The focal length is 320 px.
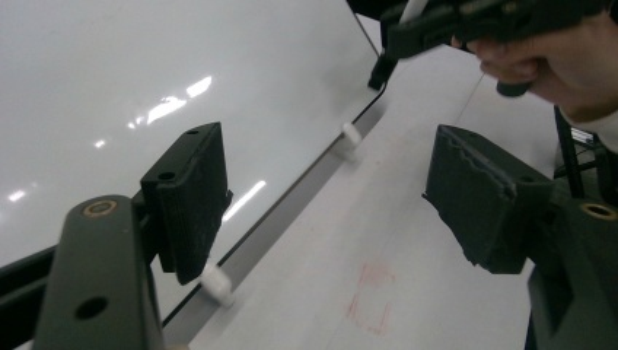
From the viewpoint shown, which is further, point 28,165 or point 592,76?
point 592,76

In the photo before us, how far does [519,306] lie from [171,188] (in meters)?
0.26

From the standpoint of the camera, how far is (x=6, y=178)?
147 millimetres

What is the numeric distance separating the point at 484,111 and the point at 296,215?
0.28 m

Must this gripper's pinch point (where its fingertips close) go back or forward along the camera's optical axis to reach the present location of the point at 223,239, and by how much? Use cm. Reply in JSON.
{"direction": "forward", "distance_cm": 9.5}

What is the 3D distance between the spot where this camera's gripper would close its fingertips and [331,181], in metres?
0.19

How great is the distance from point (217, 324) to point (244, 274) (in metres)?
0.04

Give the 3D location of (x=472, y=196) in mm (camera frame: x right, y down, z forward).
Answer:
(46, 6, 88)

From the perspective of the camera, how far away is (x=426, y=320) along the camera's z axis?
21.8 cm

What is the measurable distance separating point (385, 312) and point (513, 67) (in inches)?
7.83

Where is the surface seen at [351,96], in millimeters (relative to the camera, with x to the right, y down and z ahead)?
(41, -76, 306)

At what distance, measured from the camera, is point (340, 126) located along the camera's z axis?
28.8 centimetres

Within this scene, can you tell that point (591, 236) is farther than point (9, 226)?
No

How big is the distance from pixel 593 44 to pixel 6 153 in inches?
13.08

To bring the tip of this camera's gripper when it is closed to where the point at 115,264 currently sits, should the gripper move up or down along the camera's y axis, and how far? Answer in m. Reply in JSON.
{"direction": "down", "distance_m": 0.021}

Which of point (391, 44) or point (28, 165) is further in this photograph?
point (391, 44)

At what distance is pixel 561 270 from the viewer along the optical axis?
69mm

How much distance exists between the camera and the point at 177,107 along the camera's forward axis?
201 mm

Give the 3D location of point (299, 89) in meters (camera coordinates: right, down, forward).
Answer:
(-0.008, -0.072, 0.268)

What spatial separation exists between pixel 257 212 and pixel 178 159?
139mm

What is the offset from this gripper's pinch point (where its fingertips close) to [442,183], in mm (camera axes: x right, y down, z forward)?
(39, 7, -5)

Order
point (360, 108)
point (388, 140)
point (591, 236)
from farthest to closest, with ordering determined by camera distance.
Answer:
point (388, 140), point (360, 108), point (591, 236)

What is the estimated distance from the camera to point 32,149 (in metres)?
0.15

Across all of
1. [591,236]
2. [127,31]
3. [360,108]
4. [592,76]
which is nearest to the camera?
[591,236]

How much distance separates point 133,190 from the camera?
0.18 meters

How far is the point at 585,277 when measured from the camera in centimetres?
5.7

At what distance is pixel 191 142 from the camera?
95 millimetres
